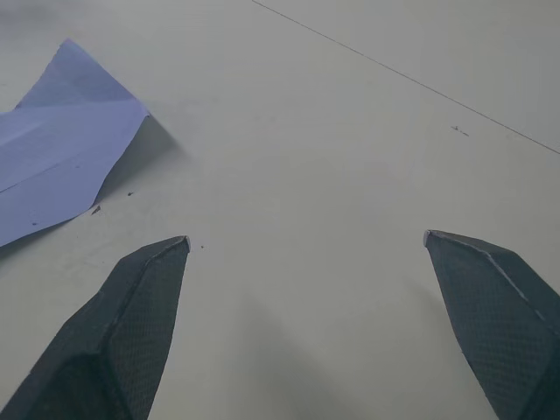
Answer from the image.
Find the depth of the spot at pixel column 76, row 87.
23.4 centimeters
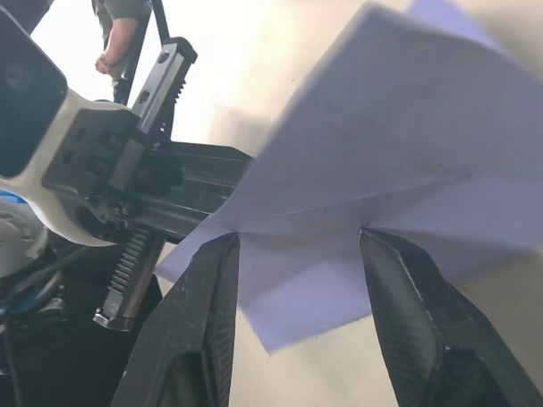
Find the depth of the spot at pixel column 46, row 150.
11.7 centimeters
